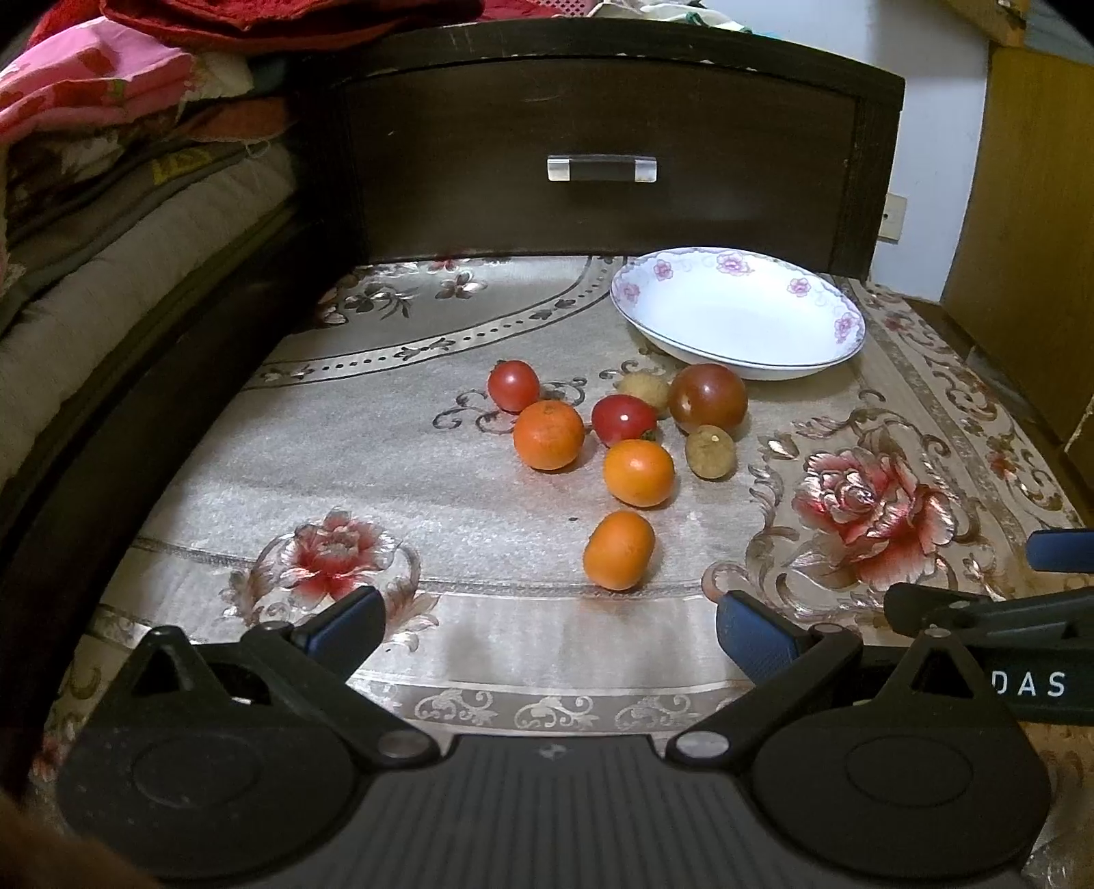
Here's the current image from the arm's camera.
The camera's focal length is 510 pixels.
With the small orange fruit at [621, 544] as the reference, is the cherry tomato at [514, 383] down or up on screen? up
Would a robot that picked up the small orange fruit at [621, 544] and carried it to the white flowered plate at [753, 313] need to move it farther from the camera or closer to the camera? farther
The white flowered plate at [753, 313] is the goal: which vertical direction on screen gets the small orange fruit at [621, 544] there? up
